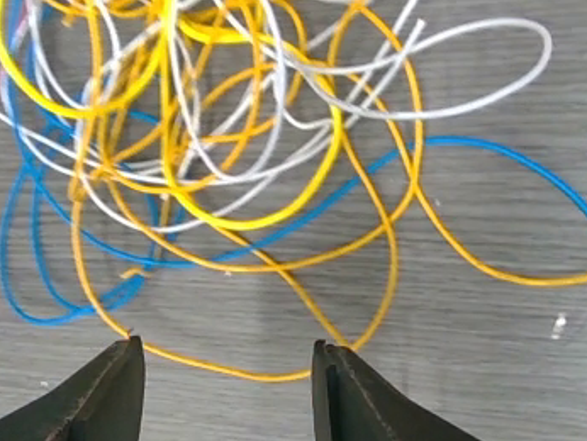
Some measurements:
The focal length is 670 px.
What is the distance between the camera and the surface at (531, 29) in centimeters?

20.9 cm

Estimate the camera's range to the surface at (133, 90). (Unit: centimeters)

22.3 cm

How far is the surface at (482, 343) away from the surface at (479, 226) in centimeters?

3.8 cm

